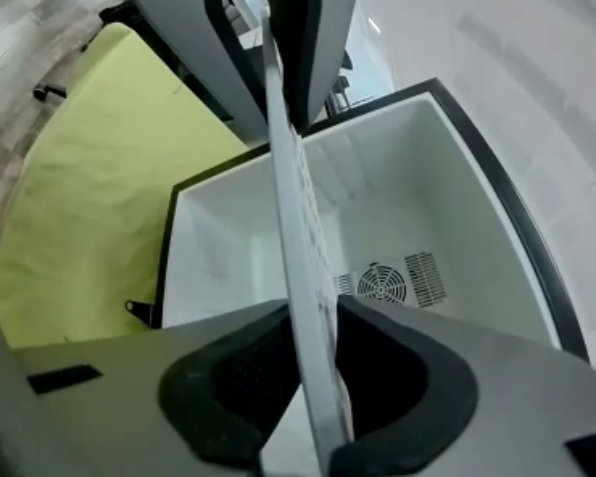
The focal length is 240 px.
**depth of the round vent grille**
Measured from the camera, the round vent grille is 404 mm away.

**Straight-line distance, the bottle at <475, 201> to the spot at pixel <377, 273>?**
I can't see the bottle here.

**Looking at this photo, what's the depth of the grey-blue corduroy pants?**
No grey-blue corduroy pants in view, so I can't say.

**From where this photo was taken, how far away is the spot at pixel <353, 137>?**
The spot at pixel <353, 137> sits 303 mm from the camera.

